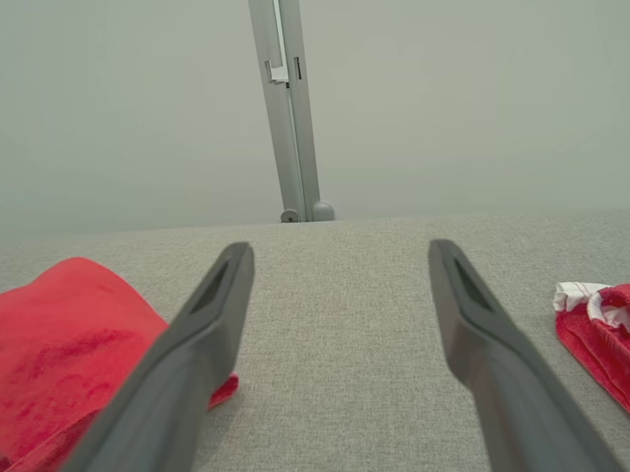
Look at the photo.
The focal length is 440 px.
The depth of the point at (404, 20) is six hundred forty-five millimetres.
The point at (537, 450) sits sixty-one millimetres from the camera.
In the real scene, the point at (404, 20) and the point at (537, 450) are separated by six hundred eighty-nine millimetres, point to point.
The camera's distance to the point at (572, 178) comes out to seven hundred thirty-four millimetres.
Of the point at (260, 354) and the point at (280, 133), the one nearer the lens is the point at (260, 354).
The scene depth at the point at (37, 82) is seven hundred fifty millimetres.
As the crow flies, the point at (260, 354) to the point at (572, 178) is six hundred fifty-five millimetres.
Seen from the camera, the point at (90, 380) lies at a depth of two hundred thirty-four millimetres.
